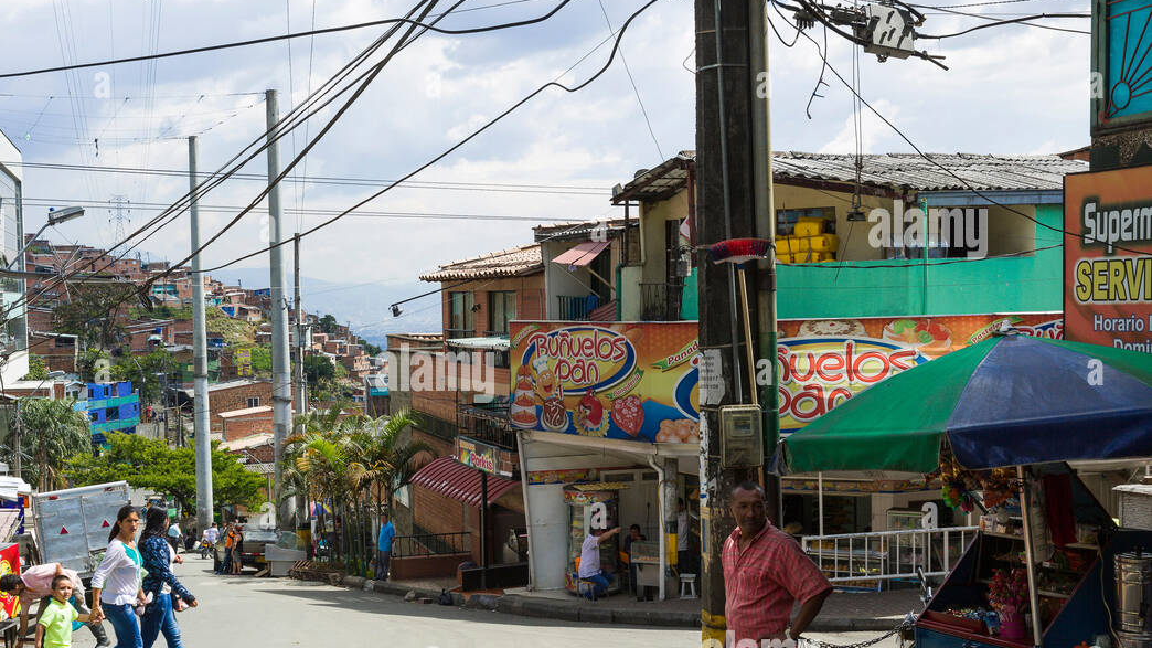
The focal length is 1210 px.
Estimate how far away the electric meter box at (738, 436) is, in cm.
693.0
